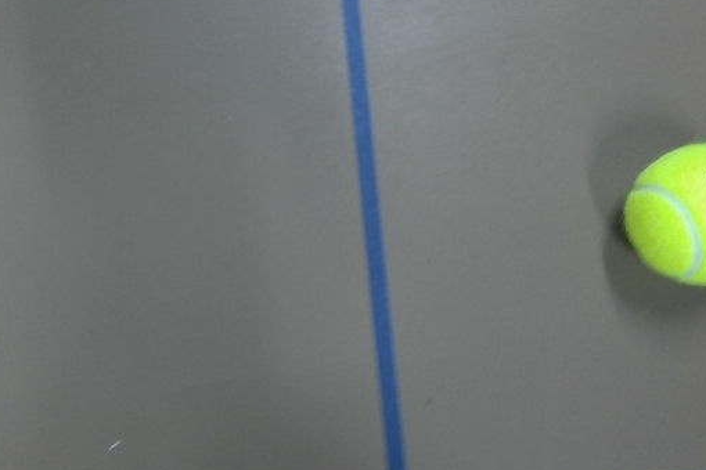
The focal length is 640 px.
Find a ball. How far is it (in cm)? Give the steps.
Position in the image: (681, 199)
Edges: (679, 148), (679, 281)
Apparent size = 281 - 148 = 133 px
Real size ≈ 6.5 cm
Depth = focal length * real size / apparent size = 640 * 6.5 / 133 = 31.3 cm
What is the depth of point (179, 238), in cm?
36.9
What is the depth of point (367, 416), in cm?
35.4
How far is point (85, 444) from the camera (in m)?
0.362
